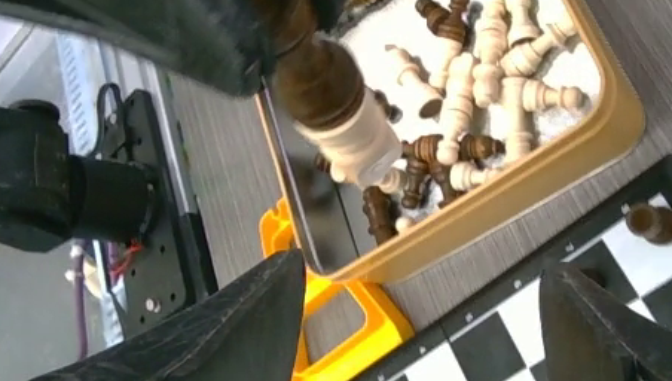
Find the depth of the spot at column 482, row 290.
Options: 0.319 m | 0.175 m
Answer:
0.319 m
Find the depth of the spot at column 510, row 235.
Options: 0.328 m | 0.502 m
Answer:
0.328 m
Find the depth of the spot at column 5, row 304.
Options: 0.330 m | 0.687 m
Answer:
0.687 m
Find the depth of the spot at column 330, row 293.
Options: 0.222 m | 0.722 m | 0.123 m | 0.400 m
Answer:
0.400 m
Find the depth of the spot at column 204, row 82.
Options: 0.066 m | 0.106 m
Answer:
0.106 m
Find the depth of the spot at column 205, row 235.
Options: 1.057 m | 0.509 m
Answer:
0.509 m
